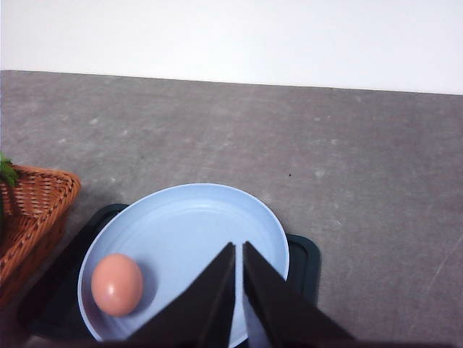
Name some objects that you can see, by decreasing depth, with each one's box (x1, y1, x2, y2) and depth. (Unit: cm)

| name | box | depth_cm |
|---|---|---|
| brown wicker basket | [0, 165, 80, 307] | 40.3 |
| green vegetable | [0, 152, 19, 241] | 38.1 |
| light blue plate | [77, 183, 289, 347] | 36.5 |
| black tray | [17, 204, 320, 340] | 30.9 |
| orange round object | [91, 254, 143, 316] | 28.2 |

